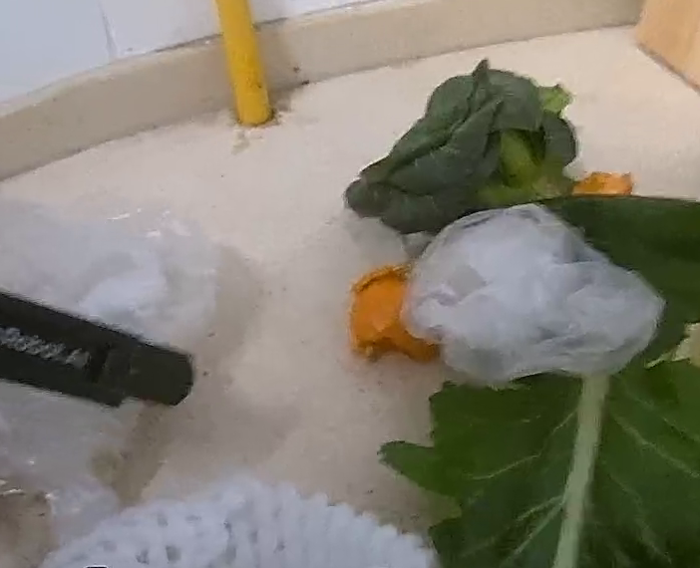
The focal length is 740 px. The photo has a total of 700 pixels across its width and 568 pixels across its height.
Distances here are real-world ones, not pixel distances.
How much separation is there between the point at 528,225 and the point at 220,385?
0.123m

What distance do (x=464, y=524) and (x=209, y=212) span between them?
0.204m

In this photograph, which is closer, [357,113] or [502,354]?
[502,354]

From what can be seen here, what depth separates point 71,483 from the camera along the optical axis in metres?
0.221

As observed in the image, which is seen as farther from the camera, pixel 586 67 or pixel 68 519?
pixel 586 67

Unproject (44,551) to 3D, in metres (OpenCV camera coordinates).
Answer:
(-0.100, 0.085, 0.218)

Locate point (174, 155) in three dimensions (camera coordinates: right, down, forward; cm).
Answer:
(-9.5, -7.2, 40.1)

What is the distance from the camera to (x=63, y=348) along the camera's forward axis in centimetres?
17.6

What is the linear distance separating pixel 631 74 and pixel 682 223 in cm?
27.2

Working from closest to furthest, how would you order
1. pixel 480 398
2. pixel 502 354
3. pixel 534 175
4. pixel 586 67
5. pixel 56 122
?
pixel 502 354, pixel 480 398, pixel 534 175, pixel 56 122, pixel 586 67

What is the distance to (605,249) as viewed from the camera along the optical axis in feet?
0.841

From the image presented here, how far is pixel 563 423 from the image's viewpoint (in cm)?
22.0

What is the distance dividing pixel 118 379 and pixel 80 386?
1.1 cm

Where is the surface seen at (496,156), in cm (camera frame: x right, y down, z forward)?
(5.3, -4.7, 26.7)

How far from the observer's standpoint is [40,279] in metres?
0.254

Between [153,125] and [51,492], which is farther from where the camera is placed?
[153,125]

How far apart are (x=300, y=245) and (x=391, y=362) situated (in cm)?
8.1

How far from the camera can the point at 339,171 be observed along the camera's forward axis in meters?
0.375

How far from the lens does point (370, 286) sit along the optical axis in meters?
0.277

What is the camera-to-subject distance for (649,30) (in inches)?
19.03

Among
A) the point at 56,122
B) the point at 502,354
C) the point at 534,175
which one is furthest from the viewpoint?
the point at 56,122

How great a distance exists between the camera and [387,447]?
0.240 meters

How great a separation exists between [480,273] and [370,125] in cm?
21.1
